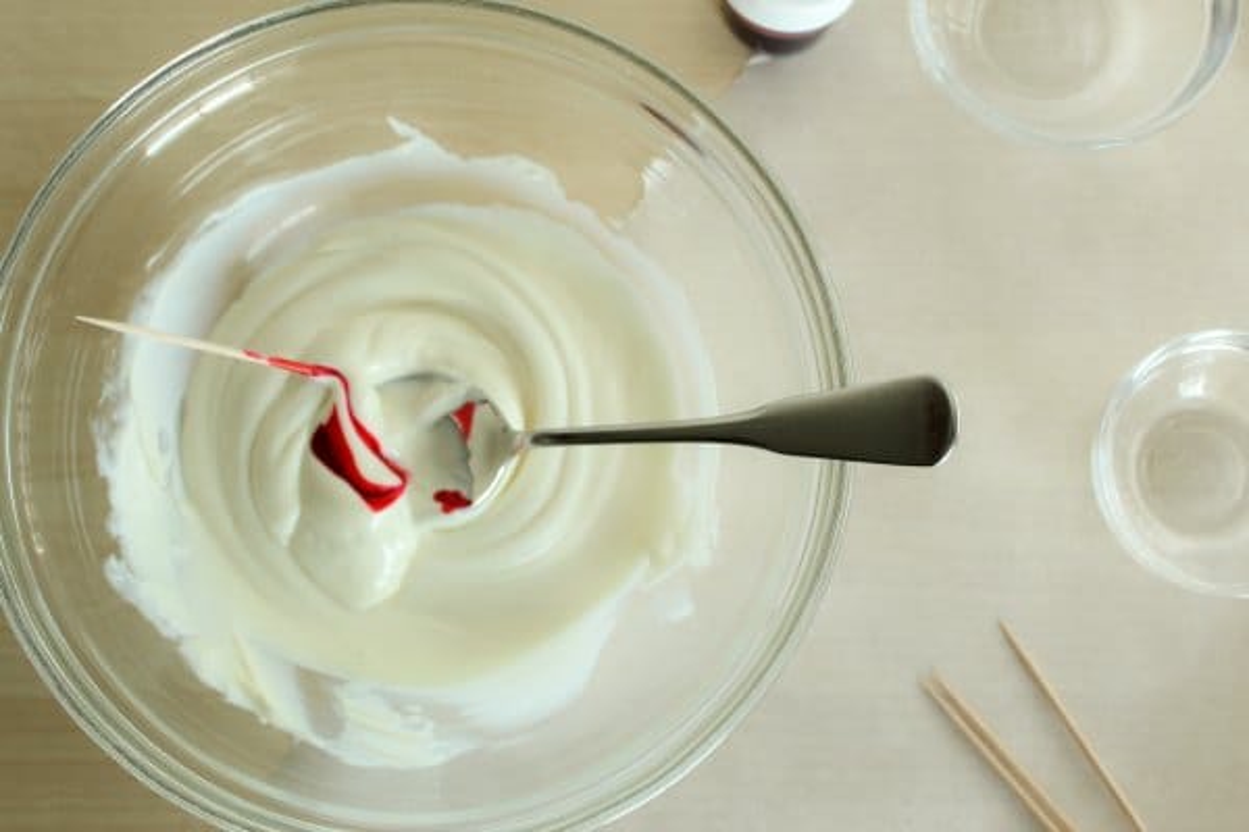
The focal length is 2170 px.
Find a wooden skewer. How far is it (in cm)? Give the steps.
Position in the image: (177, 340)
Endpoints: (75, 317), (267, 360)
Size in pixels = √((267 − 75)² + (360 − 317)²) = 197 px
Physical size ≈ 5.0 cm
Distance from the camera = focal length × physical size ÷ size in pixels = 2170 × 5.0 ÷ 197 = 55.1 cm
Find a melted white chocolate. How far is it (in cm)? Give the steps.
Position in the image: (400, 570)
Endpoints: (188, 658), (631, 252)
Size in pixels = √((631 − 188)² + (658 − 252)²) = 601 px
Physical size ≈ 16.2 cm
Distance from the camera = focal length × physical size ÷ size in pixels = 2170 × 16.2 ÷ 601 = 58.5 cm
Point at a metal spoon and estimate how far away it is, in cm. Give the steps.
Position in the image: (769, 429)
Endpoints: (452, 433), (956, 421)
Size in pixels = √((956 − 452)² + (433 − 421)²) = 504 px
Physical size ≈ 11.8 cm
Distance from the camera = focal length × physical size ÷ size in pixels = 2170 × 11.8 ÷ 504 = 50.8 cm
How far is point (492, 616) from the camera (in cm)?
58.4
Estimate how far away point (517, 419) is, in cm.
58.8
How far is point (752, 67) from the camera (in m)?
0.611
